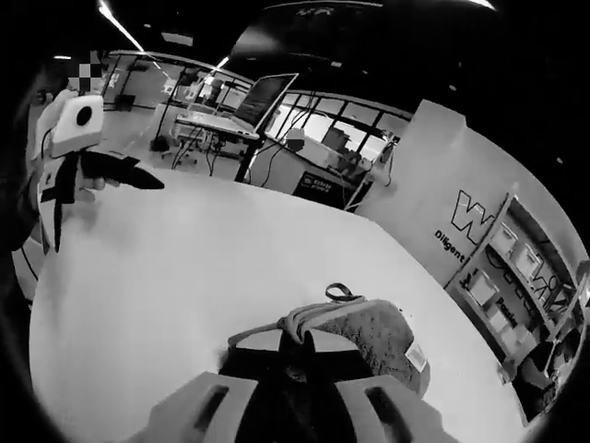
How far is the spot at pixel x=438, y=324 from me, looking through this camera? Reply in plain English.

Close to 405 mm.

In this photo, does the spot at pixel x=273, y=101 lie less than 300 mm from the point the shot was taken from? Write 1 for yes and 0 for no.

0

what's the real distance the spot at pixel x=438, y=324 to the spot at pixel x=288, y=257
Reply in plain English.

Estimated: 477 mm.

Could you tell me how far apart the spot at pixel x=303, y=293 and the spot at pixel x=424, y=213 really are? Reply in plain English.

2520 mm

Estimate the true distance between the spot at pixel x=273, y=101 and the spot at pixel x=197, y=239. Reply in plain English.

Best guess: 497 mm.

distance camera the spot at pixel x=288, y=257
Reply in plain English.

Maybe 337 mm.

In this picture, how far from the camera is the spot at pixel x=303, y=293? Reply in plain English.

Roughly 281 mm.

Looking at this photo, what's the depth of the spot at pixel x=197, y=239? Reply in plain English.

I'd estimate 257 mm.

